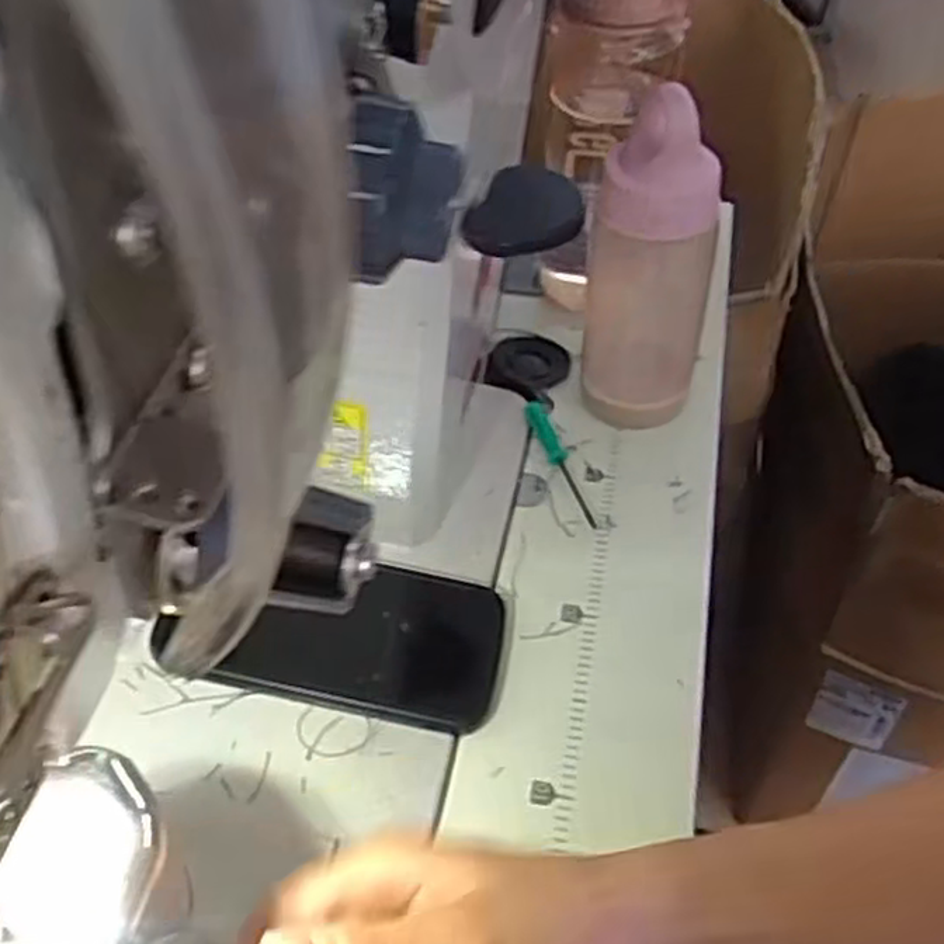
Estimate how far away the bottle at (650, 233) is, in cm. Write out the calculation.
Edges: (676, 83), (626, 428)
Real size ≈ 19.6 cm
Size in pixels = √((676 − 626)² + (428 − 83)²) = 349 px
Focal length ≈ 960 px
Depth = focal length × real size ÷ size in pixels = 960 × 19.6 ÷ 349 = 53.9 cm
